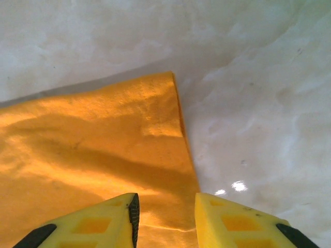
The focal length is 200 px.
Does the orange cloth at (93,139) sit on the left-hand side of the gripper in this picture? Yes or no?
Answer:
yes
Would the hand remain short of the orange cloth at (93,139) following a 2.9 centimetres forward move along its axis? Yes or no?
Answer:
yes
